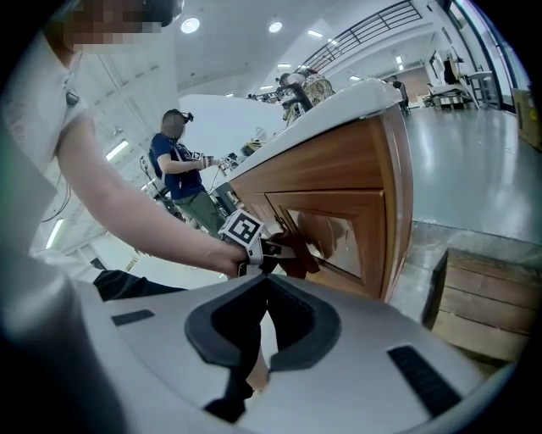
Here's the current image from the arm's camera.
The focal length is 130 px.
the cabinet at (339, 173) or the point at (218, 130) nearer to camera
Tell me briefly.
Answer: The cabinet at (339, 173) is the nearer one.
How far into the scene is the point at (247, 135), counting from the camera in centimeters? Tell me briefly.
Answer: About 351.1 cm from the camera.
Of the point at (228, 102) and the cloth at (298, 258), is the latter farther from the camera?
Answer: no
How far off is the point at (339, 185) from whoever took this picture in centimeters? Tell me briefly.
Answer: About 13.3 cm.
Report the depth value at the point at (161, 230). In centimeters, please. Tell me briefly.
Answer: I'd say 19.5 cm.
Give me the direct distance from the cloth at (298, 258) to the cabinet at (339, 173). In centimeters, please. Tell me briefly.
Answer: Around 24.5 cm, point to point.
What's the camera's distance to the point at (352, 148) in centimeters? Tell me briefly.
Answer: I'd say 9.4 cm.
